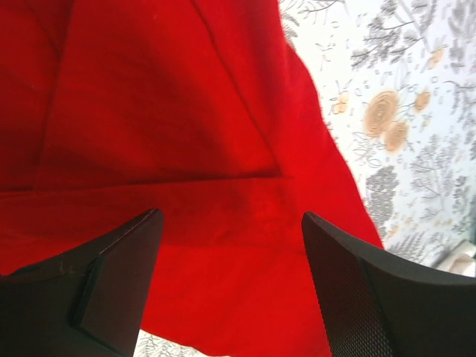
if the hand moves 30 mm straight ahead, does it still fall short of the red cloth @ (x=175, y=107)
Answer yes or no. yes
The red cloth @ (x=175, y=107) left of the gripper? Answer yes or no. yes
